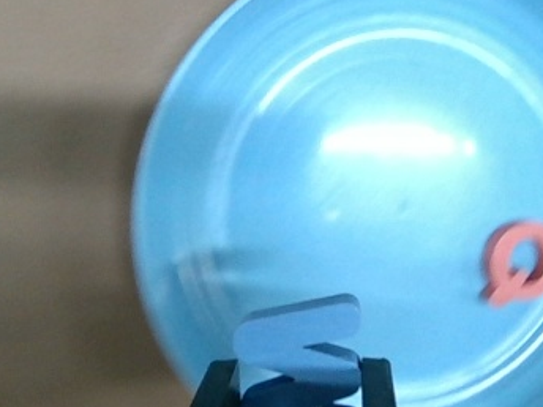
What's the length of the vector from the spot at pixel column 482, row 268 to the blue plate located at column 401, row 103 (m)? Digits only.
0.074
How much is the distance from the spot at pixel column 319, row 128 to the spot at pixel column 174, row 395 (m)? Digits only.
0.116
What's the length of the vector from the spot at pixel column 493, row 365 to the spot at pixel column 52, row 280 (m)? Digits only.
0.173
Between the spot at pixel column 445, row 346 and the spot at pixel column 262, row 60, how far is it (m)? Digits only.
0.133
